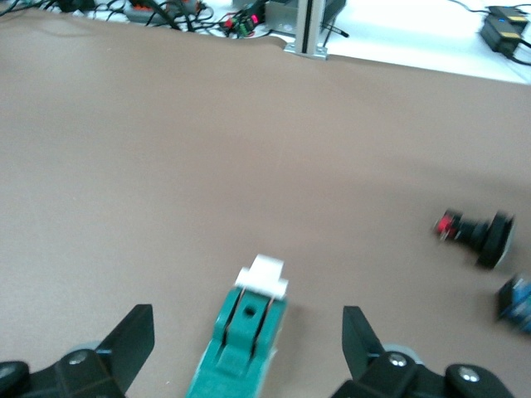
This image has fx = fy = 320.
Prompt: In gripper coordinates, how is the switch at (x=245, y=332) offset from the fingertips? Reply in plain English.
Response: Your fingertips get to the switch at (x=245, y=332) if you move the hand 5 mm left, 29 mm down and 49 mm forward.

